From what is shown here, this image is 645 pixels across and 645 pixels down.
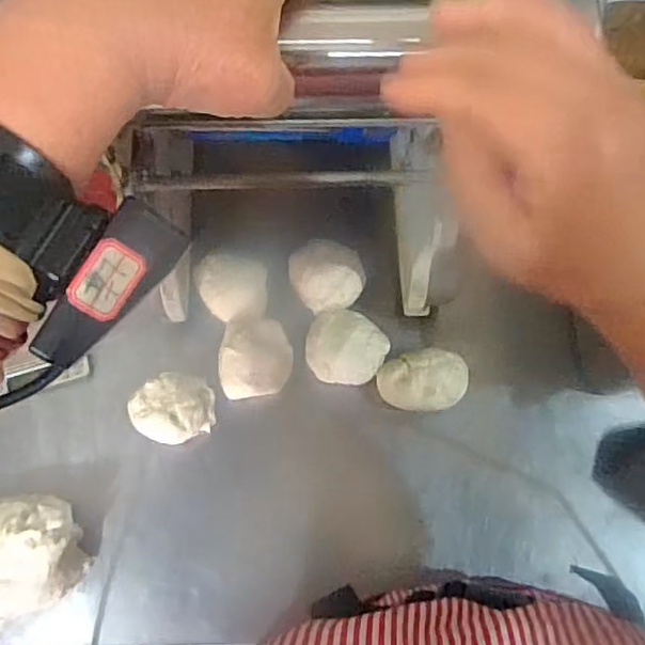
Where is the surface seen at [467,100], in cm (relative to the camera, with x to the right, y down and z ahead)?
(5.0, -7.7, 22.3)

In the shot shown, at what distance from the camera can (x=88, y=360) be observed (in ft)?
1.931

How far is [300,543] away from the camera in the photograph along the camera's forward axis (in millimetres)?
550

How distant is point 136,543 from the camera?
544mm

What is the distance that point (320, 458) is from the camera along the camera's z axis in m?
0.576

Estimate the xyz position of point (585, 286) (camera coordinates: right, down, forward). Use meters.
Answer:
(0.101, -0.014, 0.245)

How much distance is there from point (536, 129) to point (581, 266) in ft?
0.180

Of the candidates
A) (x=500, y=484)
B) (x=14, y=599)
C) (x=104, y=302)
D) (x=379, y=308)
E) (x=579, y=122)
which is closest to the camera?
(x=579, y=122)

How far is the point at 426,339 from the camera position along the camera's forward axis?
633 millimetres

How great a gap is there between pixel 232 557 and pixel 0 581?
0.180 m

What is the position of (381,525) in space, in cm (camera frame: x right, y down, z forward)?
(5.2, 17.8, 55.8)

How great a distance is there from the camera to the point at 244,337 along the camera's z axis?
566 mm

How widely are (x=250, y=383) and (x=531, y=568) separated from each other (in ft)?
0.942

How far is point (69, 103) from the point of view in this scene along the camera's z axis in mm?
214

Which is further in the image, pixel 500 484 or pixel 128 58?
pixel 500 484

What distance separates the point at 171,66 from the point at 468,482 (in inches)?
18.02

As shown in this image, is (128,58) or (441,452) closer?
(128,58)

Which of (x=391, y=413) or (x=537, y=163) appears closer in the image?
(x=537, y=163)

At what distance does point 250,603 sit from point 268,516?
0.072 metres

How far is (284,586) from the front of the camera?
0.538 meters

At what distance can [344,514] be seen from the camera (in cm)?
56.1

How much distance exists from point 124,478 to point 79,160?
0.401 m

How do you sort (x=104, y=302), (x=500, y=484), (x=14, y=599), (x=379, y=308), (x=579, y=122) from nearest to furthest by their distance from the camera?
1. (x=579, y=122)
2. (x=104, y=302)
3. (x=14, y=599)
4. (x=500, y=484)
5. (x=379, y=308)
